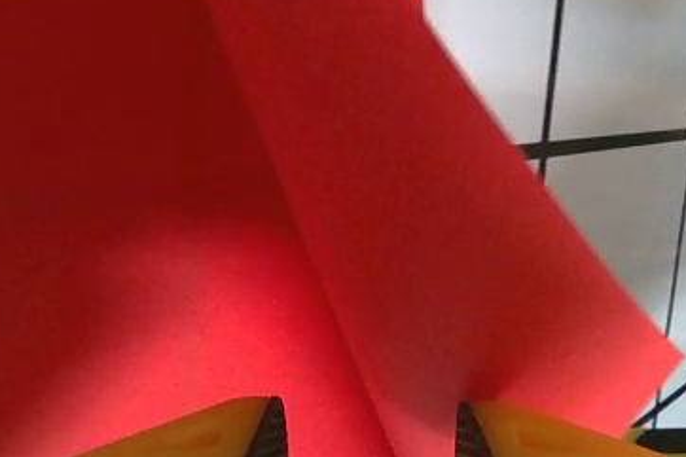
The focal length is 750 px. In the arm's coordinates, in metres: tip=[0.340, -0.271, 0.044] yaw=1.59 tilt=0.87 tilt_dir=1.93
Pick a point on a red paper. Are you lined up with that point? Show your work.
Red paper: at (139, 150)
Going straight down, the gripper lands at: (211, 354)
Offset right in the image: about -0.010 m
Offset up in the image: about 0.033 m
Image right, in the arm's axes = (cos(yaw), sin(yaw)) = (cos(1.59), sin(1.59)) = (-0.019, 1.000)
Image up, in the arm's axes = (-sin(yaw), cos(yaw)) = (-1.000, -0.019)
Move = offset right * image right + offset up * image up = -0.010 * (-0.019, 1.000) + 0.033 * (-1.000, -0.019) = (-0.033, -0.011) m
Goal = tip + move = (0.340, -0.271) + (-0.033, -0.011) = (0.307, -0.282) m
Distance to move = sqrt((-0.033)^2 + (-0.011)^2) = 0.035 m
Lined up (within 0.02 m)? 0.035 >= 0.02, so no
